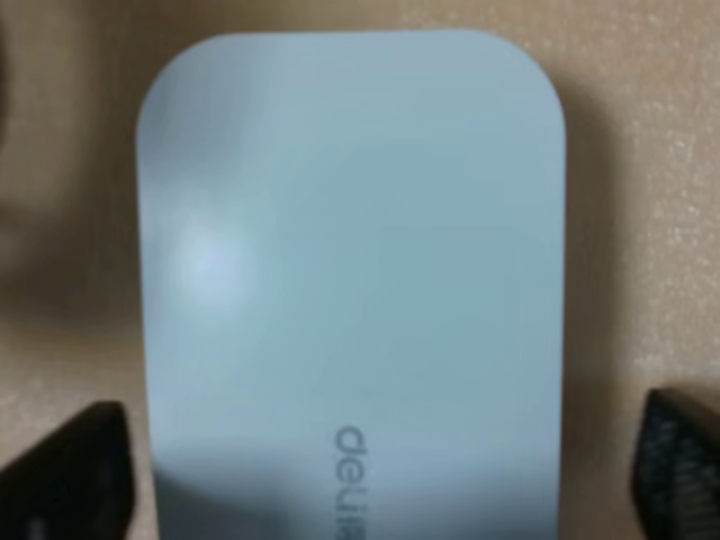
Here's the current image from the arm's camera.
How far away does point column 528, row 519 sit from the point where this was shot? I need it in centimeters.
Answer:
It's 9.9 cm away.
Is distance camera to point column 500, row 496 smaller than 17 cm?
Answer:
Yes
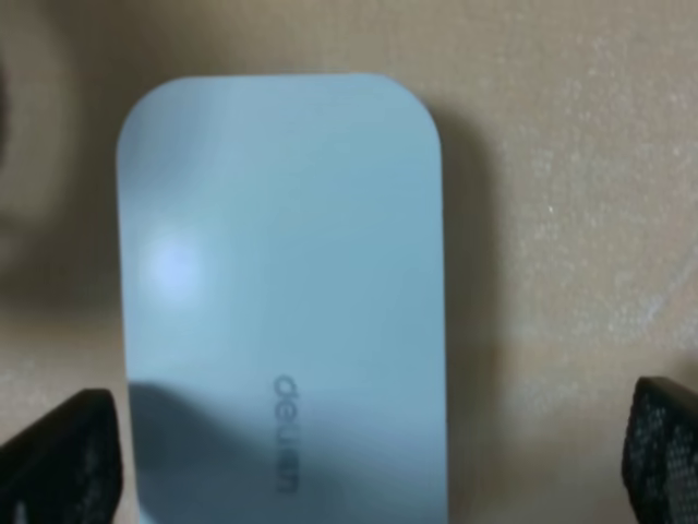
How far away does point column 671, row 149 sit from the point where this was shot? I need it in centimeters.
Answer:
It's 14.1 cm away.
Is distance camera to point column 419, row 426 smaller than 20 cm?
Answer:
Yes
